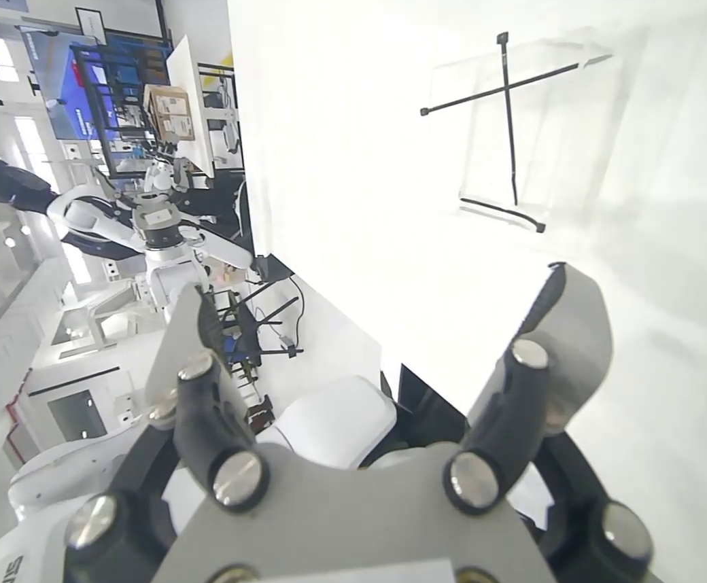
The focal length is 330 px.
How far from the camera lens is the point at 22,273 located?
16.429 feet

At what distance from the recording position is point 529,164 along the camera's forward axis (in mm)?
189

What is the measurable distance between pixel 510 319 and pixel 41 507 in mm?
716

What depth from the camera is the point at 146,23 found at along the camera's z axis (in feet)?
13.30

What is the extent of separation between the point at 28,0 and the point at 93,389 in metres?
5.34

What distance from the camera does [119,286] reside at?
5.33 meters

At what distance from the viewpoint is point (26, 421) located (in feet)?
15.95

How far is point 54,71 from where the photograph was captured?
3.70m

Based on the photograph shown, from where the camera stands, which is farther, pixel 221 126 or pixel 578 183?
pixel 221 126

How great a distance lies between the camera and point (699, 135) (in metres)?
0.13

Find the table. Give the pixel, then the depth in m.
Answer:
(334,130), 0.374 m

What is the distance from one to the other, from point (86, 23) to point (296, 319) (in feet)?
15.48

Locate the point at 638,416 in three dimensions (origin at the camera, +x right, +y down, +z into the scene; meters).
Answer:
(0.167, 0.071, 0.174)

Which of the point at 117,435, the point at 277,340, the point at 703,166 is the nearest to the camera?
the point at 703,166

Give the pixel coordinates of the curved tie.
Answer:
(500,211)

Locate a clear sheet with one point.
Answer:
[559, 130]

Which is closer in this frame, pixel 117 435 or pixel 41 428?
pixel 117 435

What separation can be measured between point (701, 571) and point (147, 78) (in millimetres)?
5321

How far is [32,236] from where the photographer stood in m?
4.95

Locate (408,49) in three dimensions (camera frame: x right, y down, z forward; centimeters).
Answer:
(5.0, -21.2, 24.7)
